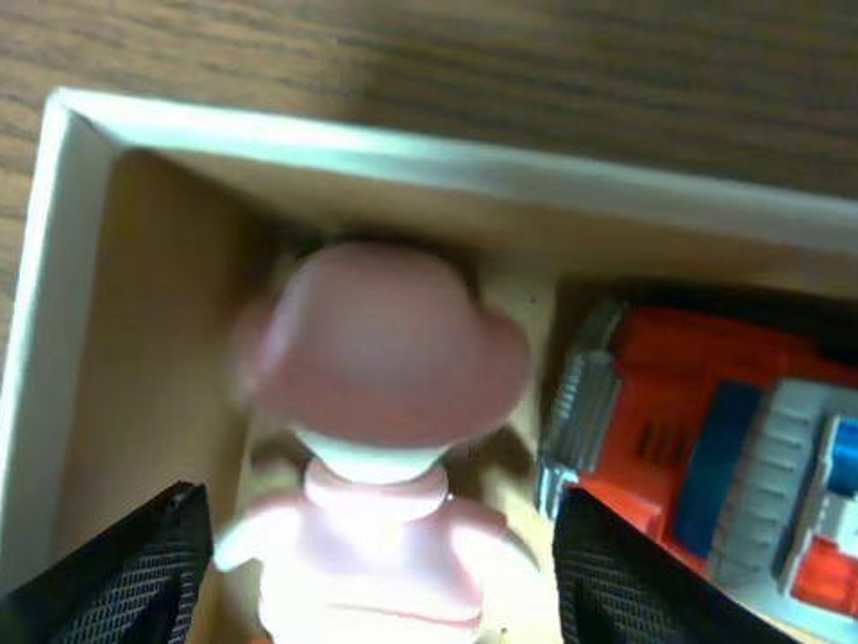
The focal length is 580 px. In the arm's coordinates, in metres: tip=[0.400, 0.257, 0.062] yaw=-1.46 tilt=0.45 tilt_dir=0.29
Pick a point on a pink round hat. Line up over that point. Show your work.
Pink round hat: pixel (381, 358)
Spot straight below the gripper: (386, 487)
Offset right in the image: about -0.001 m
Offset up in the image: about 0.028 m
Image right, in the arm's axes = (cos(yaw), sin(yaw)) = (cos(-1.46), sin(-1.46)) = (0.111, -0.994)
Image up, in the arm's axes = (-sin(yaw), cos(yaw)) = (0.994, 0.111)
Move = offset right * image right + offset up * image up = -0.001 * (0.111, -0.994) + 0.028 * (0.994, 0.111) = (0.028, 0.004) m
Goal = tip + move = (0.400, 0.257) + (0.028, 0.004) = (0.428, 0.261) m
Distance to move = sqrt(0.028^2 + 0.004^2) = 0.028 m
Already lined up (within 0.02 m)? 0.028 >= 0.02, so no
